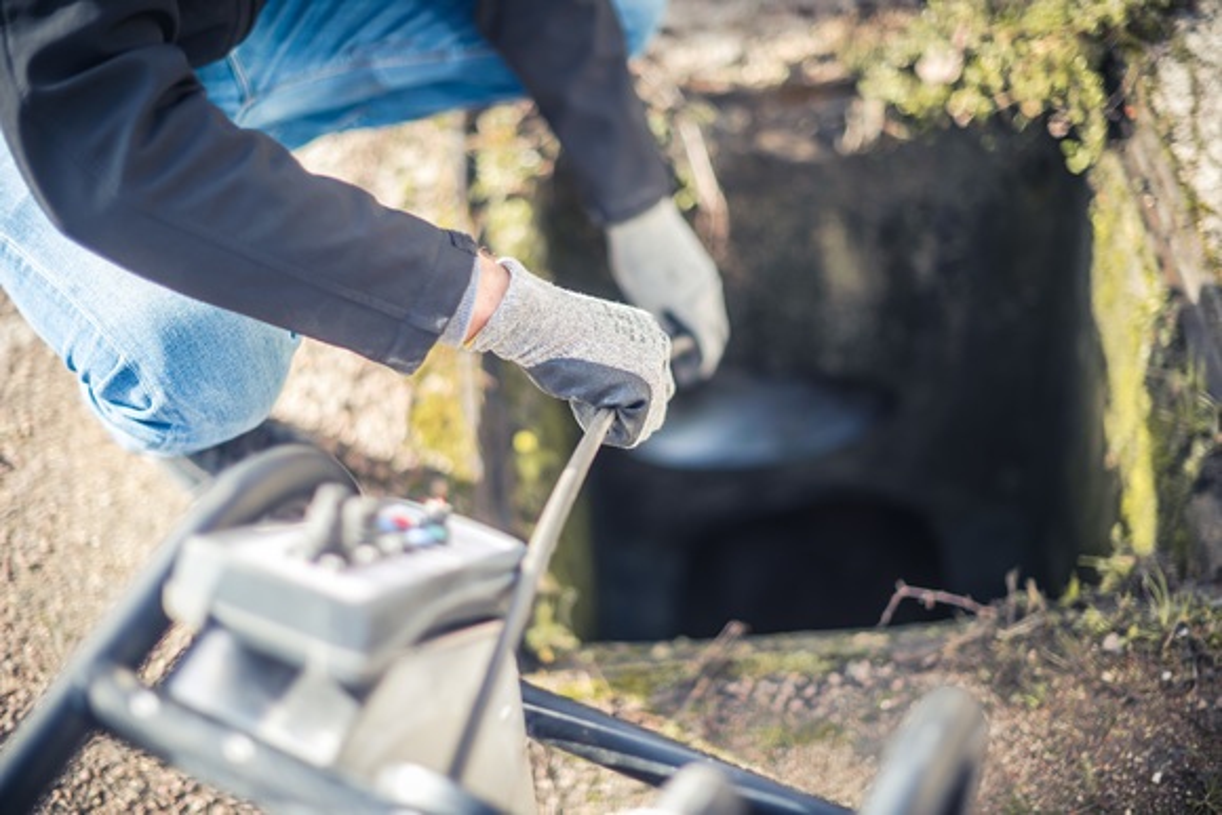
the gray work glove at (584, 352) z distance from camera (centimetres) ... 110.1
